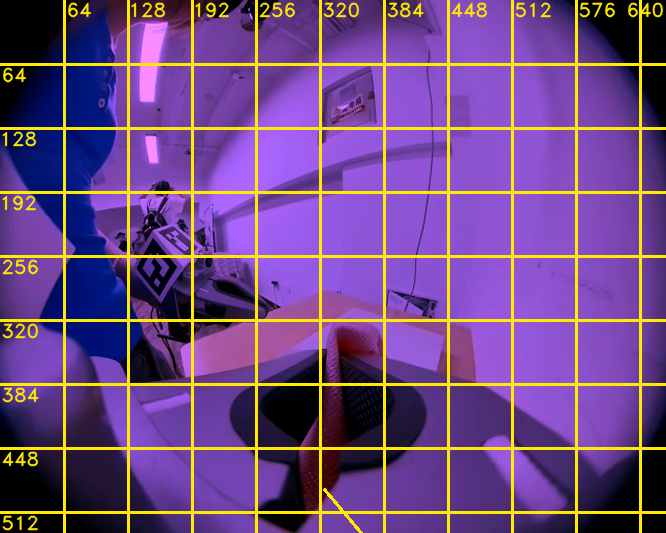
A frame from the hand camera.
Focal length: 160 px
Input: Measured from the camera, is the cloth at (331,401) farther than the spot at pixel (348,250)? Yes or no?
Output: No
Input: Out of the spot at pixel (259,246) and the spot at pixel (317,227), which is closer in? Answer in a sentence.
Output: Between the spot at pixel (259,246) and the spot at pixel (317,227), the lens is nearest to the spot at pixel (317,227).
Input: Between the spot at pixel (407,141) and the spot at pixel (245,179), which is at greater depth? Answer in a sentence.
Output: Out of the spot at pixel (407,141) and the spot at pixel (245,179), the one further from the camera is the spot at pixel (245,179).
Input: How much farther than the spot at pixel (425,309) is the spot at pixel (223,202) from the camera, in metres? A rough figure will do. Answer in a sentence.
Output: The distance from the camera to the spot at pixel (223,202) exceeds that to the spot at pixel (425,309) by 1.72m.
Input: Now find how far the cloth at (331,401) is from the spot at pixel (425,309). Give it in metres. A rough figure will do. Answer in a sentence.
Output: Measured point to point, the spot at pixel (425,309) and the cloth at (331,401) are 0.89m apart.
